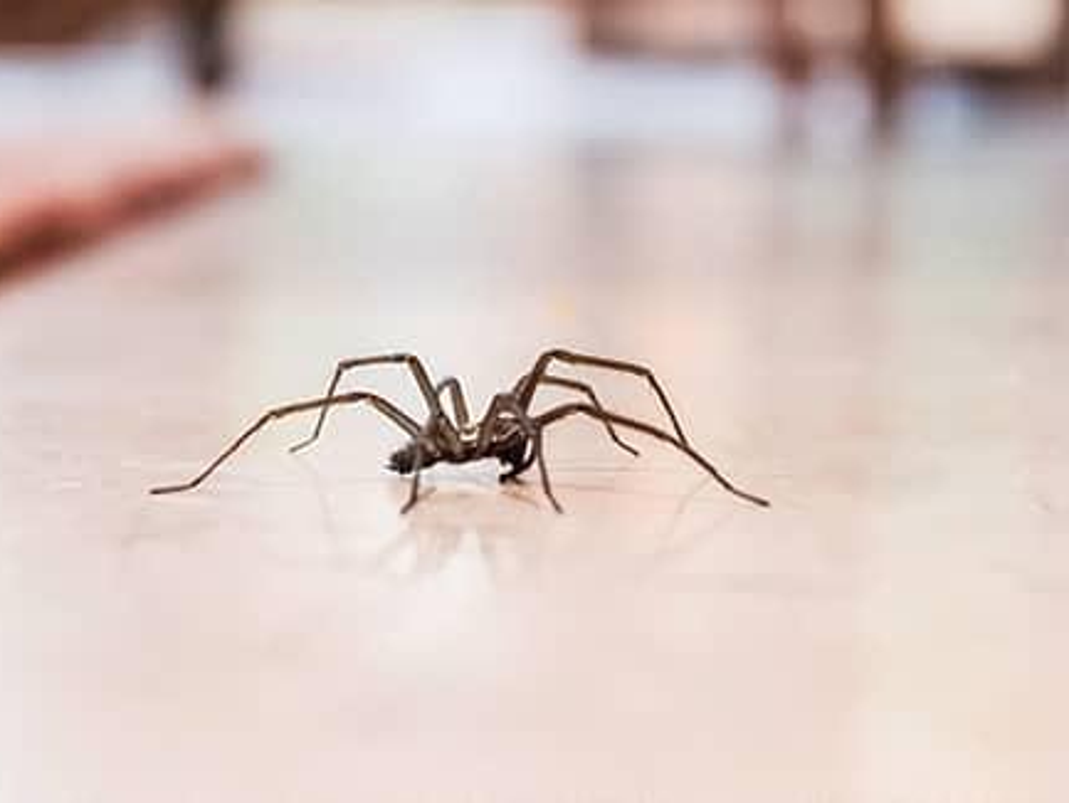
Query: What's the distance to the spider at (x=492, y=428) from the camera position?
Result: 35.0 cm.
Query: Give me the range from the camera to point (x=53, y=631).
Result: 29.6 cm.
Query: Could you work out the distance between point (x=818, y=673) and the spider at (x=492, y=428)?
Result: 7.1 cm.
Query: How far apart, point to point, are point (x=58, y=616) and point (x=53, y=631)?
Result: 0.5 cm.
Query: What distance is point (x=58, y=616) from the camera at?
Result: 30.1 cm.
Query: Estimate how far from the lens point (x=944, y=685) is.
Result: 28.3 cm.
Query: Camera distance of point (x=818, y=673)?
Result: 28.6 cm.
